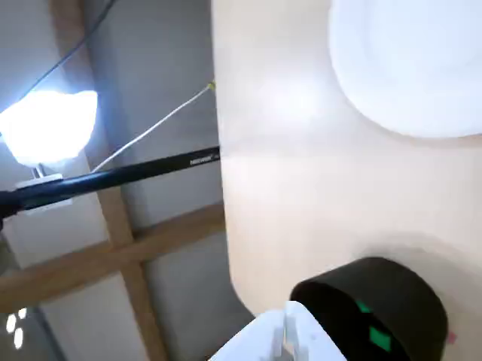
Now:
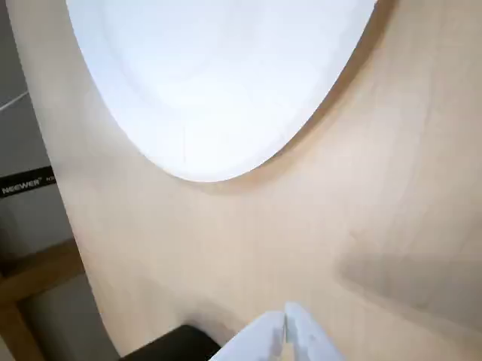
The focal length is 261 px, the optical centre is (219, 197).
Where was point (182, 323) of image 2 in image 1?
[366, 256]
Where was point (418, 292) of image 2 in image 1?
out of view
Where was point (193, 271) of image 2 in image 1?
[402, 208]
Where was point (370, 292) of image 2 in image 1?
out of view
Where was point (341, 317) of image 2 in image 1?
out of view
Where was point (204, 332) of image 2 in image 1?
[398, 262]
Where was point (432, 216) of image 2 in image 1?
out of view
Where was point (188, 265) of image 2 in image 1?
[397, 204]
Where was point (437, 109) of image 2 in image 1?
out of view
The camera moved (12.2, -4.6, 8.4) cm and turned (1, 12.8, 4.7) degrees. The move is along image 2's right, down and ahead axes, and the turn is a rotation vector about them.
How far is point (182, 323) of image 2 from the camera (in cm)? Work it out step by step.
In image 1: (366, 256)
Lens distortion: small
Without the rotation = (366, 256) rotated by (-1, -12.8, -4.7) degrees = (301, 246)
Parallax in x = 301 - 182 = 119 px
Pixels from centre = 301 - 219 = 82 px
Depth = (focal length * move right - pixels from centre * move ahead) / parallax = (261 * 12.2 - 82 * 8.4) / 119 = (3184.2 - 688.8) / 119 = 2495.4 / 119 = 21.0 cm
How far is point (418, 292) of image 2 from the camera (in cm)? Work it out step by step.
In image 1: out of view, so can't triangulate
Estimated depth: about 7.8 cm
